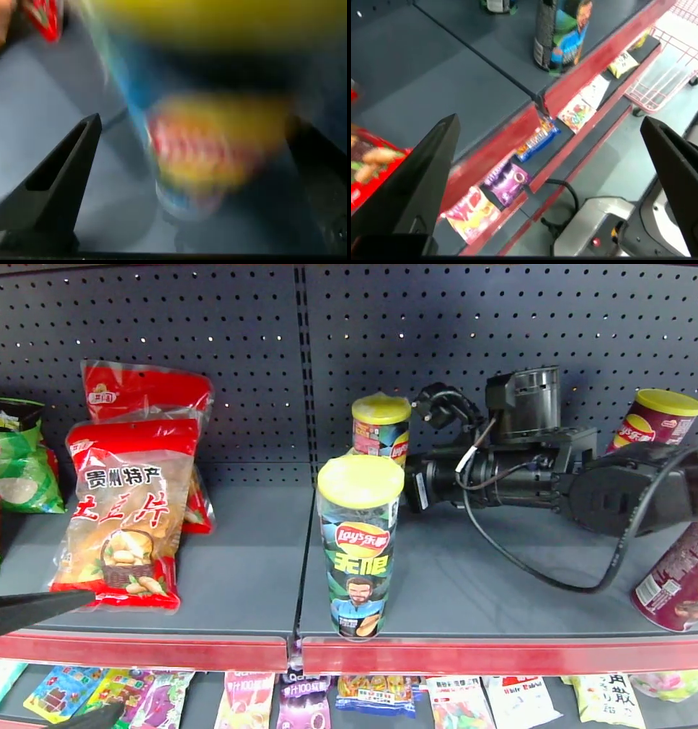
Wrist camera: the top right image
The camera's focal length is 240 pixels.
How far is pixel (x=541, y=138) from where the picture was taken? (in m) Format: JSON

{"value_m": 0.724}

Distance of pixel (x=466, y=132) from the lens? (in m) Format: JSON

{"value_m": 0.292}

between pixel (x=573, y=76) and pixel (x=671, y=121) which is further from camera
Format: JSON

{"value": "pixel (x=671, y=121)"}

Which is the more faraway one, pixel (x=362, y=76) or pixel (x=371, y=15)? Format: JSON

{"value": "pixel (x=371, y=15)"}

